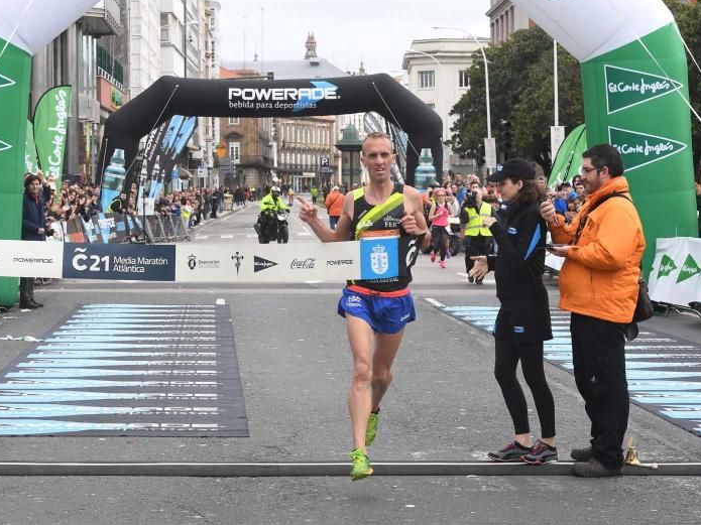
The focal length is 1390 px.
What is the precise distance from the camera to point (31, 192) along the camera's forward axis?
61.6 ft

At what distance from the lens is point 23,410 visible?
31.6 feet

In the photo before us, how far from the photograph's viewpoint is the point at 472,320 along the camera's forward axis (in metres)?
17.0

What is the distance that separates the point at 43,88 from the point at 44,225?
2887 cm

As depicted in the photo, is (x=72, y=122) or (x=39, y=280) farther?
(x=72, y=122)

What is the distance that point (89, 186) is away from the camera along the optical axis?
36.8 meters

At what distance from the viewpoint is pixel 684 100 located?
18.3m

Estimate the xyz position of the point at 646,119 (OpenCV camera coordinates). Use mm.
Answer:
(3879, -1880, 18256)

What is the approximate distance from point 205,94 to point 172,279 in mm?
23147

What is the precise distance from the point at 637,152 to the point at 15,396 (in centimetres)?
1042

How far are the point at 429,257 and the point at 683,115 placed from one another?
15150 mm

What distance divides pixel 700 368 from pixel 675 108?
657 centimetres

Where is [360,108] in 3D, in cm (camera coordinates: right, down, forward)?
(23, -358, 3224)

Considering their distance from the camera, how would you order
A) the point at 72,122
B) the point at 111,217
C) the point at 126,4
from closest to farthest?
the point at 111,217, the point at 72,122, the point at 126,4

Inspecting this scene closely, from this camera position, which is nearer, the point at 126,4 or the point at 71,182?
the point at 71,182

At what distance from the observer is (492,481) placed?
7.35m

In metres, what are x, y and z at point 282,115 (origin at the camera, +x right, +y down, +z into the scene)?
(-1.57, -3.43, 32.36)

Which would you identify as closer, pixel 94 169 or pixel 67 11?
pixel 67 11

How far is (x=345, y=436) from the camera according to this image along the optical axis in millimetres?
8668

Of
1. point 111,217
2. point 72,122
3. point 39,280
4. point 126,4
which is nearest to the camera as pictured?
point 39,280

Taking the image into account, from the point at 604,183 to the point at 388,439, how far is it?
2.19 meters

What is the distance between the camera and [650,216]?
18.4 m

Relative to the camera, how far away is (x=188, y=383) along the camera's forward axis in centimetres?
1127
